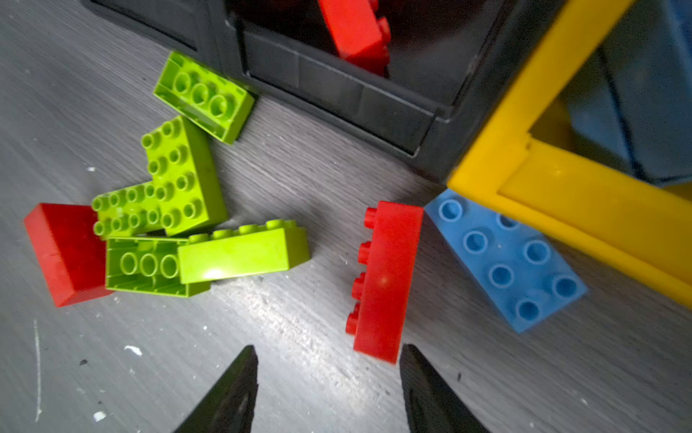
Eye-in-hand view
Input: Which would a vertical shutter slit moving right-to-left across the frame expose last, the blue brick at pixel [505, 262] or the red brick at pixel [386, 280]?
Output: The red brick
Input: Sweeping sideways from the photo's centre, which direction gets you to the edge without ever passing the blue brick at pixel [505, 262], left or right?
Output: Left
